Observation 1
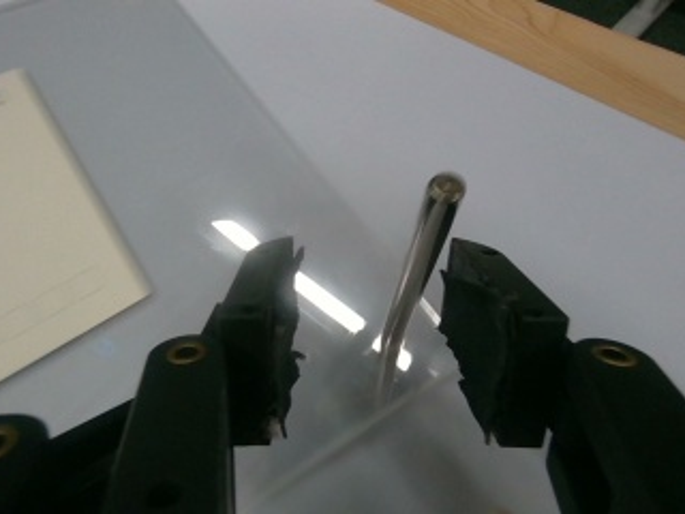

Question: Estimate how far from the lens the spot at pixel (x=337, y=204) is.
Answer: Roughly 15.9 centimetres.

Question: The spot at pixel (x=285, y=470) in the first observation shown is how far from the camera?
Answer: I'd say 11.5 centimetres.

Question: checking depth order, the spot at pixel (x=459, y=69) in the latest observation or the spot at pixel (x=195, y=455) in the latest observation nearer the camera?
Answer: The spot at pixel (x=195, y=455) in the latest observation is closer to the camera.

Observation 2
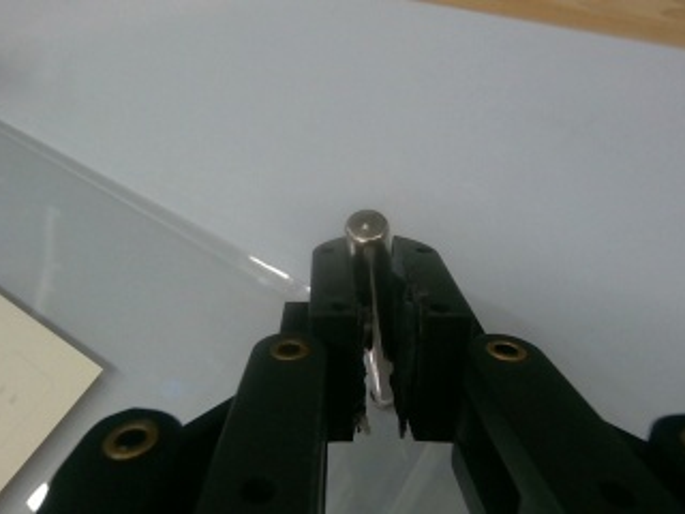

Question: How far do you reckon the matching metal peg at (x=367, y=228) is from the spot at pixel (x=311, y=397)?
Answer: It comes to 4.2 centimetres.

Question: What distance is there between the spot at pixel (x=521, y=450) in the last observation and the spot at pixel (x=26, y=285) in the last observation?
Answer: It's about 17.5 centimetres.

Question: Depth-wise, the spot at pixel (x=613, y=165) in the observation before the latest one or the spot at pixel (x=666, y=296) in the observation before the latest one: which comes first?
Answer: The spot at pixel (x=666, y=296) in the observation before the latest one, by the look of it.

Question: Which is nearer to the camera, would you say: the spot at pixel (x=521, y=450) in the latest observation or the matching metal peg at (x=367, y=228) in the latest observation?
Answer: It looks like the spot at pixel (x=521, y=450) in the latest observation is nearer.

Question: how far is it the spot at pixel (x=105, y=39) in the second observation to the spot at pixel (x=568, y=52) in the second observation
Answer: Best guess: 25.3 centimetres.

